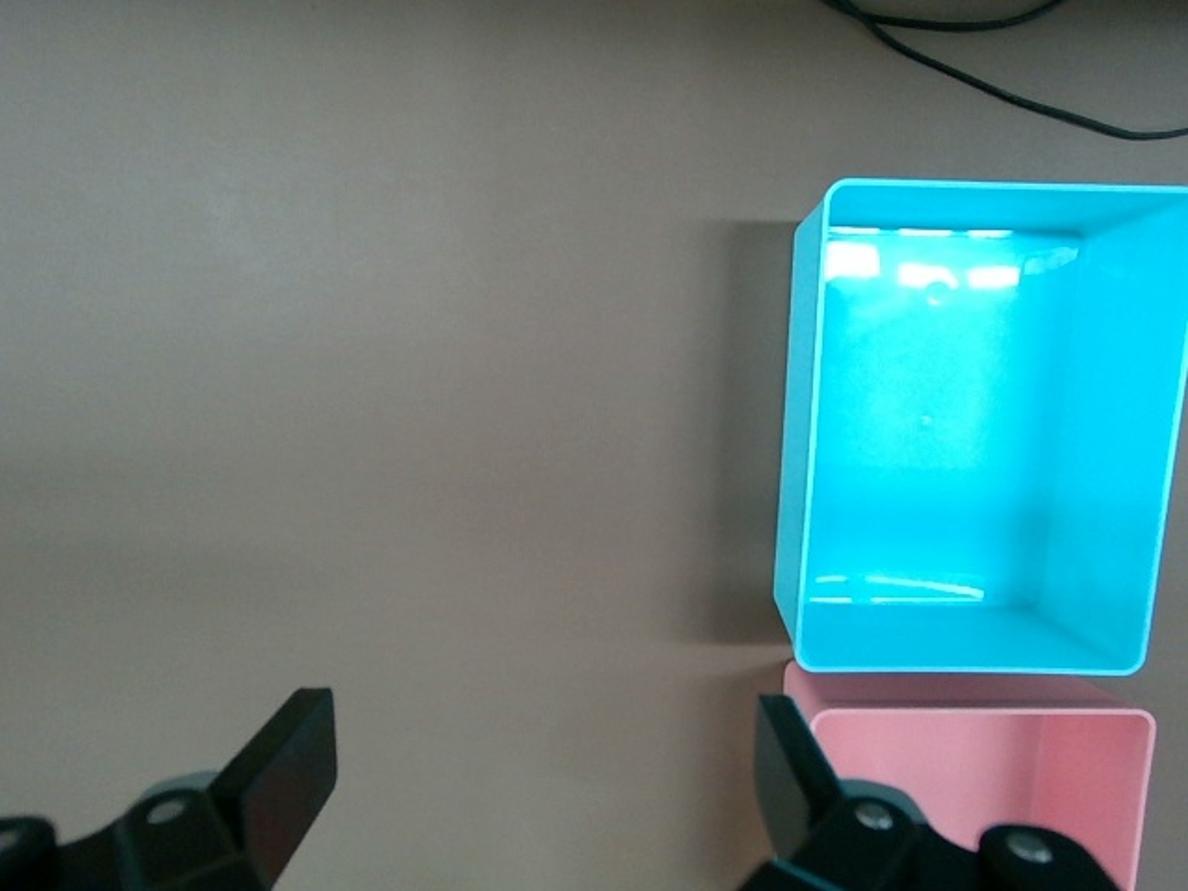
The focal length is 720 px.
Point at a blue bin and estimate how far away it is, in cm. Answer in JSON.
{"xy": [988, 342], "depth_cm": 54.6}
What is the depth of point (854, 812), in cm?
10.5
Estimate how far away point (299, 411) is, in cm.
55.1
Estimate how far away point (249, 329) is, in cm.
54.1
